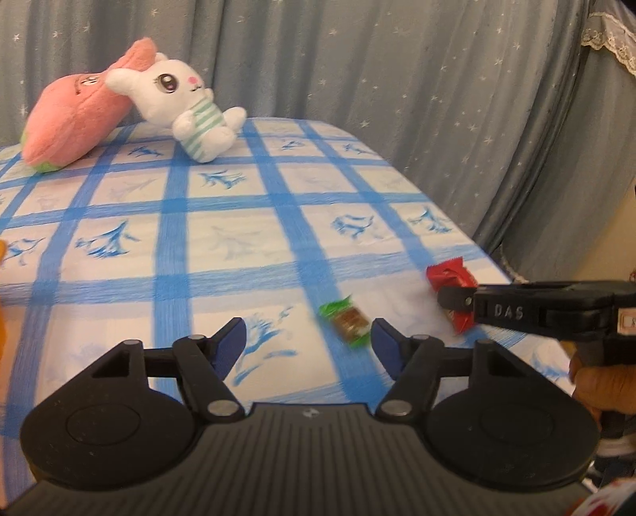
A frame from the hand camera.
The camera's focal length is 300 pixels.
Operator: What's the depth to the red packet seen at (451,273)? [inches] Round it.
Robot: 9
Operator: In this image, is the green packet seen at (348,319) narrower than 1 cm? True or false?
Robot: False
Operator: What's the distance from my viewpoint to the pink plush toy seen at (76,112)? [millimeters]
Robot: 255
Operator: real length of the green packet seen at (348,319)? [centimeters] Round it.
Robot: 4
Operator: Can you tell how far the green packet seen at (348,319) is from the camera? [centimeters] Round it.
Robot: 20
